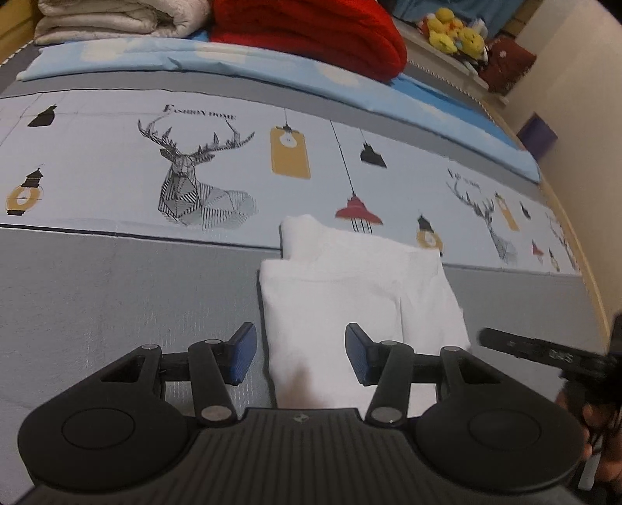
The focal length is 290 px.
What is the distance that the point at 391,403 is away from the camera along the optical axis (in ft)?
0.213

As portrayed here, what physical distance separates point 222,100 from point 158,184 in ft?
0.768

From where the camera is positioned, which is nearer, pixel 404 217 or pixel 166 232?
pixel 166 232

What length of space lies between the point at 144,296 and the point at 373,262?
0.912 ft

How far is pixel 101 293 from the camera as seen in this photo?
236 mm

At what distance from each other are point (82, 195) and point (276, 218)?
0.254 metres

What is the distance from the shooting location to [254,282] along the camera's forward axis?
0.995 feet

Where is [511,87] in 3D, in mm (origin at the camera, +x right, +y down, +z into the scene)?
(1186, -993, 1112)

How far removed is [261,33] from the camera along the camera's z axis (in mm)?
573

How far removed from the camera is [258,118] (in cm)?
45.1

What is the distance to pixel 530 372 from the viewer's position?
15.22 inches

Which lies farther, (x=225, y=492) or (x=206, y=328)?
(x=206, y=328)

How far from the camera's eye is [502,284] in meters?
0.470

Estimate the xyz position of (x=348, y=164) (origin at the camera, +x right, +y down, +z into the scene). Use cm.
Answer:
(7.5, -16.2, 46.7)

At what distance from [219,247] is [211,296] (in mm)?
59

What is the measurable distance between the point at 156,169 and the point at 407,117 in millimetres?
623

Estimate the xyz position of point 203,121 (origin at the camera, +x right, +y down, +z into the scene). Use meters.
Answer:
(-0.160, -0.222, 0.404)

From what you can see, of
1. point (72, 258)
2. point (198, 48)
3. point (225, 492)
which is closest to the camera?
point (225, 492)

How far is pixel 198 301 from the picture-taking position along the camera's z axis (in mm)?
272

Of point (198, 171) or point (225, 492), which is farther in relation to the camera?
point (198, 171)

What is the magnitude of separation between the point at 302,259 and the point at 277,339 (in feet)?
0.330

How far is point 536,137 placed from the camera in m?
1.096

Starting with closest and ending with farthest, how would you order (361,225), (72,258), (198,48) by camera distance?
(72,258) → (361,225) → (198,48)
